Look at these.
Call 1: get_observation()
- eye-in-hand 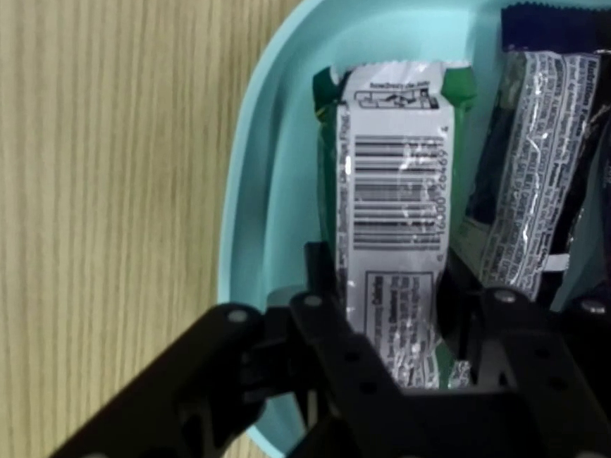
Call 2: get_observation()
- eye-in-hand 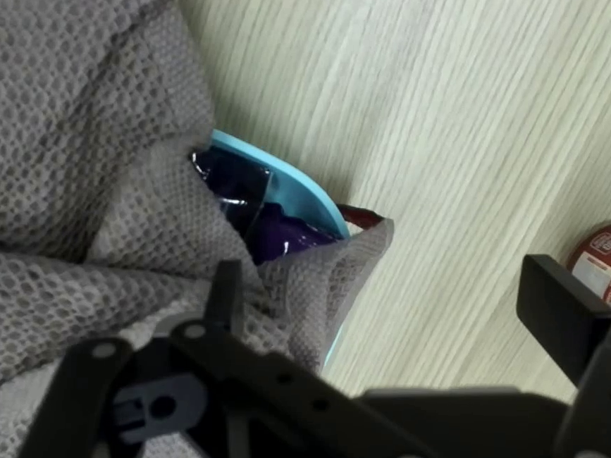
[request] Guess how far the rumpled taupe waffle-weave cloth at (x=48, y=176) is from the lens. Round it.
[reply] About 19 cm.
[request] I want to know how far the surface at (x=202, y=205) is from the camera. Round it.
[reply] 19 cm or so.
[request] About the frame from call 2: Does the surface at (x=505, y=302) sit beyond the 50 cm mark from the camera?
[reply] no
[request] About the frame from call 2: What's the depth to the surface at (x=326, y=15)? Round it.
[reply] Roughly 22 cm.
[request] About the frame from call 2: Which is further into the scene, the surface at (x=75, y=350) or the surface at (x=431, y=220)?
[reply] The surface at (x=431, y=220).
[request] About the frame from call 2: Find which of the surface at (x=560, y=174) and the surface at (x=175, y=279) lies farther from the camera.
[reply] The surface at (x=560, y=174) is farther.
